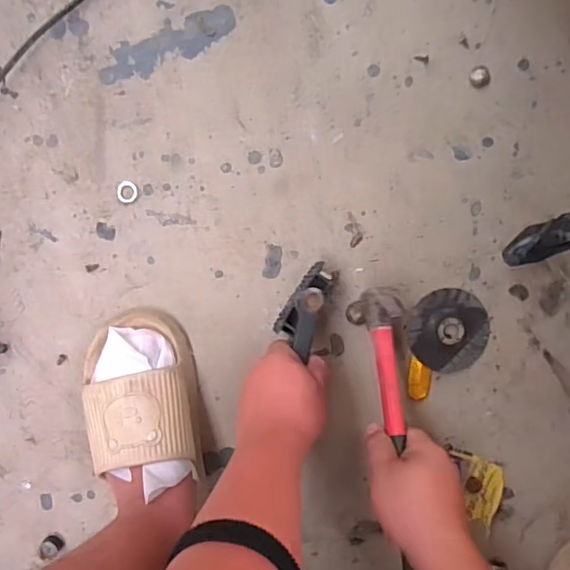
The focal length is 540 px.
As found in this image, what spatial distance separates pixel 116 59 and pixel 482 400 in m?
0.534

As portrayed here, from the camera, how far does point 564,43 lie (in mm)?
582

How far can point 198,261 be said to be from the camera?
0.578 m

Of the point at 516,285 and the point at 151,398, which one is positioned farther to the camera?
the point at 516,285

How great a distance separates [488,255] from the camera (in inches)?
23.34

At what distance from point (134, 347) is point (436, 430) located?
343 mm

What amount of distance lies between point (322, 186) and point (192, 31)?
206mm

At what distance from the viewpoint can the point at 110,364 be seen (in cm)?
54.4

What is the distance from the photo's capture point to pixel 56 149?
56.7 centimetres

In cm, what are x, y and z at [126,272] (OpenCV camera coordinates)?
(-17.5, -1.1, 57.6)

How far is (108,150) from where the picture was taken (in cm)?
56.7

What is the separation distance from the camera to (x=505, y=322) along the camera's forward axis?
0.599 metres

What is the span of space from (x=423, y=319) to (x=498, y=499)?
0.228 metres

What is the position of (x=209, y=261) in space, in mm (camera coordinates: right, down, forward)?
(-84, -23, 579)

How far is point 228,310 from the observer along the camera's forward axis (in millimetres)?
583

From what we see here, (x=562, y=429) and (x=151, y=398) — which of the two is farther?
(x=562, y=429)

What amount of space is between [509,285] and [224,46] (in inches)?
15.28

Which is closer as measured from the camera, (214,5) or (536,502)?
(214,5)

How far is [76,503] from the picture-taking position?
59.2 centimetres

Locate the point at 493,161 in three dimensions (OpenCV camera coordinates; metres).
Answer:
(0.209, -0.123, 0.585)

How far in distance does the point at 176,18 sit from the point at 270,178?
187mm
